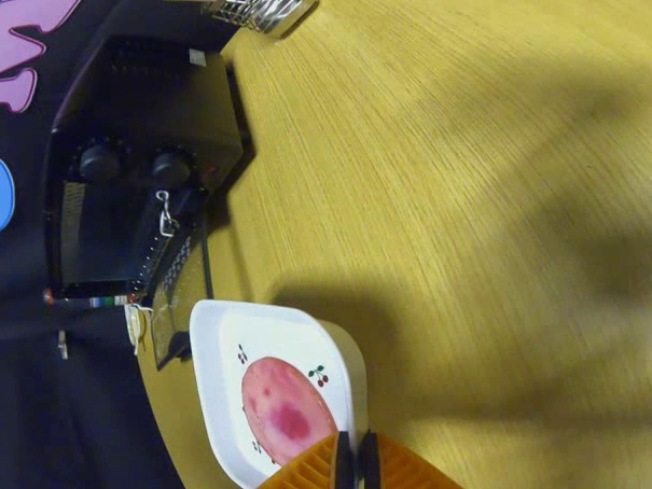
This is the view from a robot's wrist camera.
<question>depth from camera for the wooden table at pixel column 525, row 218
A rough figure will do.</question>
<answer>17 centimetres</answer>
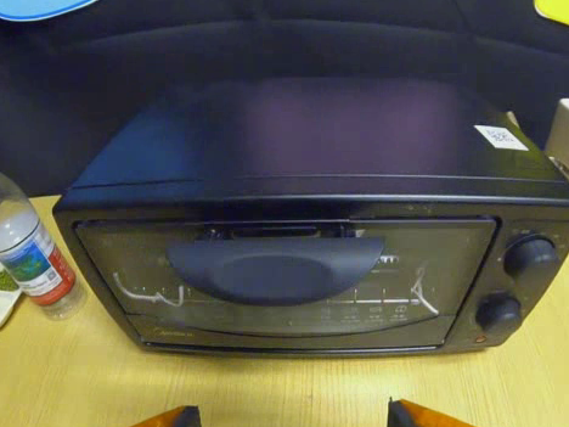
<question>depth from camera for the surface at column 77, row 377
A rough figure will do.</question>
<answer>28 centimetres</answer>
